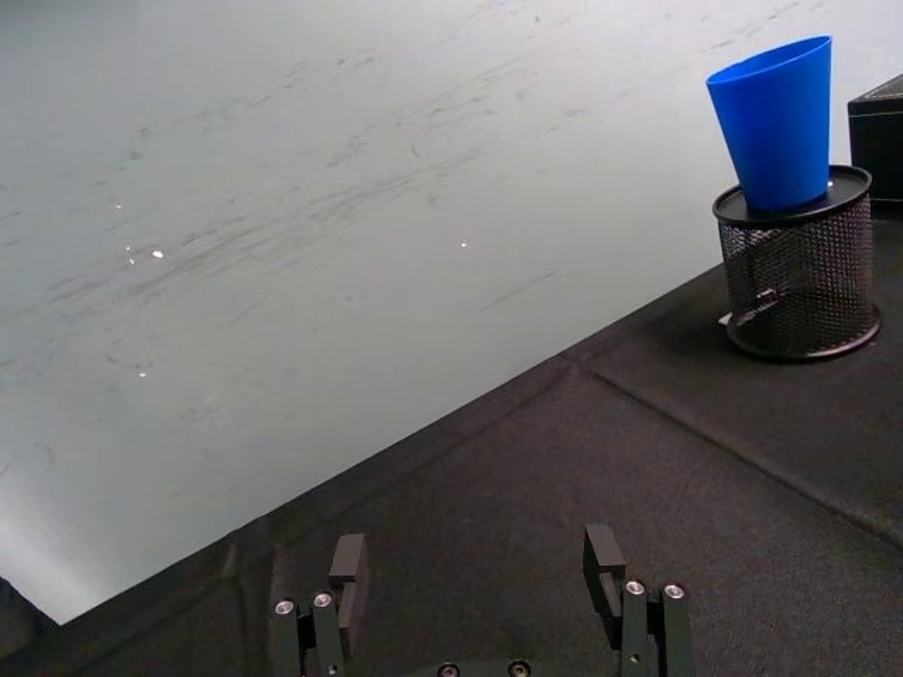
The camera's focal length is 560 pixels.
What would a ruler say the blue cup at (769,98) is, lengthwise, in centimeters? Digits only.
9.4
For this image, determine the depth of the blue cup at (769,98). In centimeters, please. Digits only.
29.8
